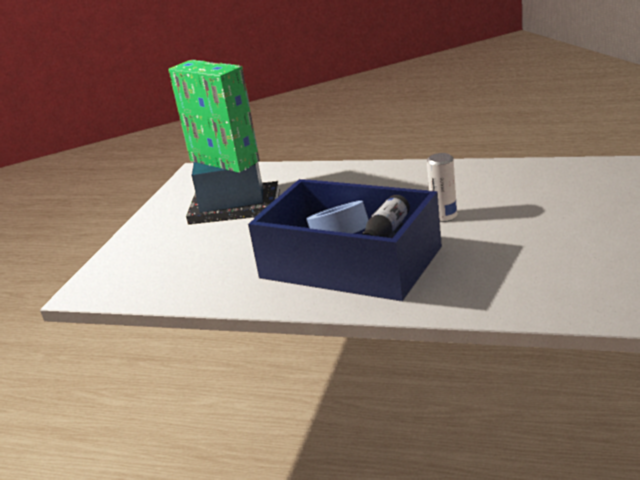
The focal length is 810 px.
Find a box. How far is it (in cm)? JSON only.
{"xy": [226, 187], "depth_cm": 178.4}
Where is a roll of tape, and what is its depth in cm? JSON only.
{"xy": [341, 218], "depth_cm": 150.3}
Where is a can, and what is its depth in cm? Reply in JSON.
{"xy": [443, 184], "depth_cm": 161.7}
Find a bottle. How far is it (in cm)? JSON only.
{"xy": [387, 217], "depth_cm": 146.1}
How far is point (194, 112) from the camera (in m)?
1.75
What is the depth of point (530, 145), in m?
3.78
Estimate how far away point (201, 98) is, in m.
1.71
